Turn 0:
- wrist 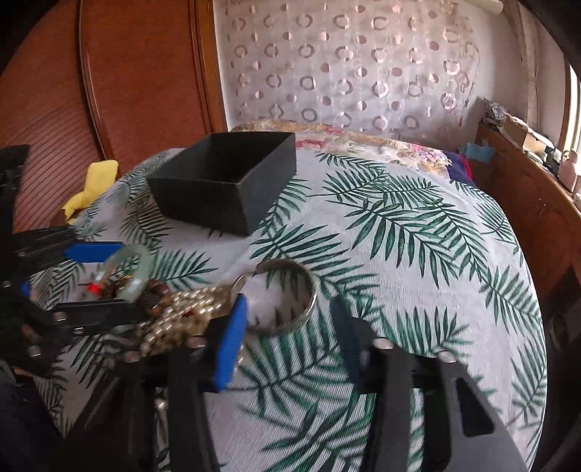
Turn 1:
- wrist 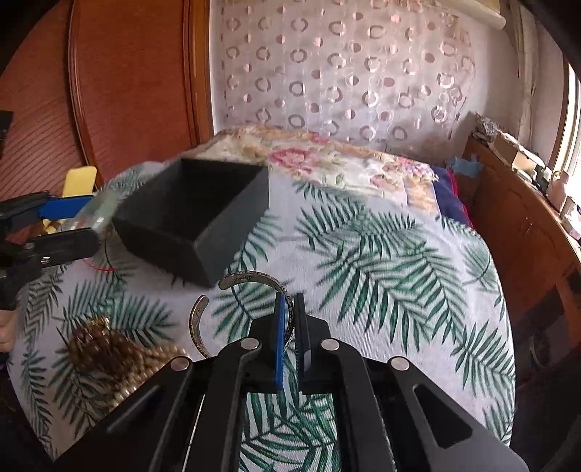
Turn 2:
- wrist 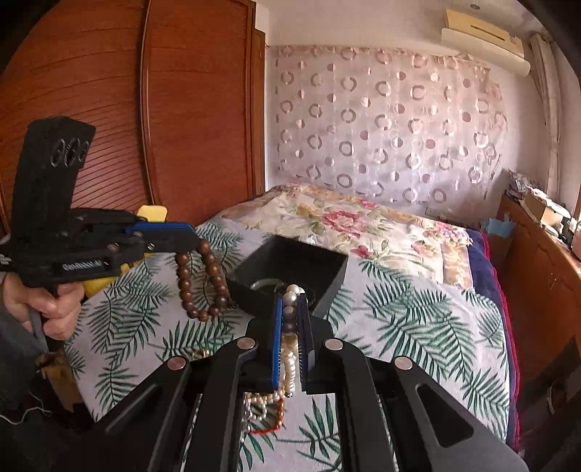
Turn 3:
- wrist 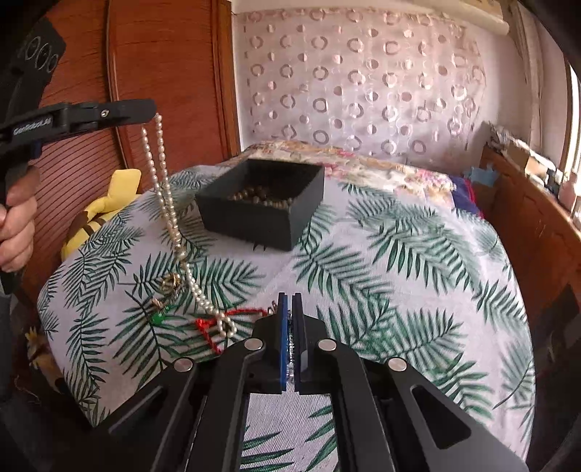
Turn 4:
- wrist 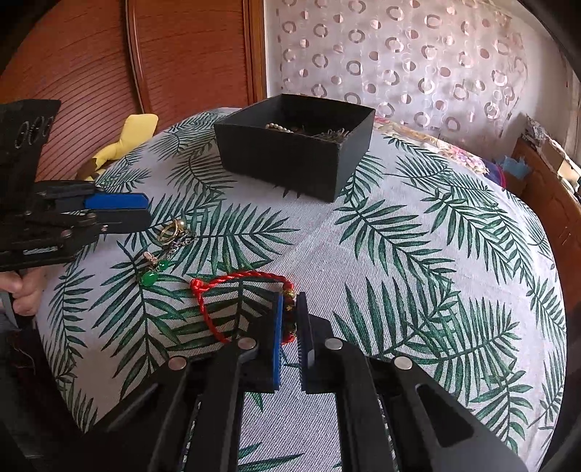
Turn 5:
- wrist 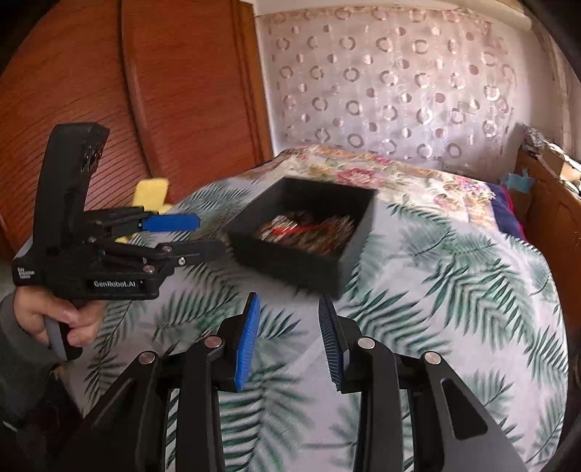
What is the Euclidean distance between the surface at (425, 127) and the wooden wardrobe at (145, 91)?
Approximately 77.5 inches.

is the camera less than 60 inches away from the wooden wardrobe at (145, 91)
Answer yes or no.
yes

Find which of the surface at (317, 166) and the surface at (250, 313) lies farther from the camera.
My answer is the surface at (317, 166).

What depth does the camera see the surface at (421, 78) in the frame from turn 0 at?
About 47.4 inches from the camera.

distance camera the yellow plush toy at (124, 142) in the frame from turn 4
It's 17.8 inches away.

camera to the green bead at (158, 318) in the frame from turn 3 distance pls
Around 6.9 inches.

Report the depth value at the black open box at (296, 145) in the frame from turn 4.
It's 6.3 inches away.

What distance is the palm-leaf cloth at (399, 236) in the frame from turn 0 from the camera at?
Close to 7.5 inches.

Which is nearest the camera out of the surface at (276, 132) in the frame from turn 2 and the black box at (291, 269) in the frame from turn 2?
The black box at (291, 269) in the frame from turn 2 is the nearer one.

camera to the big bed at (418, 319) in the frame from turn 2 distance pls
Around 10.9 inches.

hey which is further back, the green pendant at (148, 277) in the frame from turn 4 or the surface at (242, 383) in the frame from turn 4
It would be the green pendant at (148, 277) in the frame from turn 4.

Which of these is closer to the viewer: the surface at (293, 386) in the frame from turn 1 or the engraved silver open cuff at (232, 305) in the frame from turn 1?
The surface at (293, 386) in the frame from turn 1, by the look of it.

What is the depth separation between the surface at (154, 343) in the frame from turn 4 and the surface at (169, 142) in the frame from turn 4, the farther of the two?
It's 7.6 inches deeper.

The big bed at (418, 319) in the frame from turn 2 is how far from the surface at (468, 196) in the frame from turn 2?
That's roughly 76.5 inches.

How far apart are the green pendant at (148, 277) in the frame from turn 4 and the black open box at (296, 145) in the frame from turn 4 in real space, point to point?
5.8 inches

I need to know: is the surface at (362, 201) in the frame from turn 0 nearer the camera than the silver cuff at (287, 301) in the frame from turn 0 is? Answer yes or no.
no

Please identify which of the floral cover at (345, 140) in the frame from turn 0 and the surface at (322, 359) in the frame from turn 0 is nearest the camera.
the surface at (322, 359) in the frame from turn 0

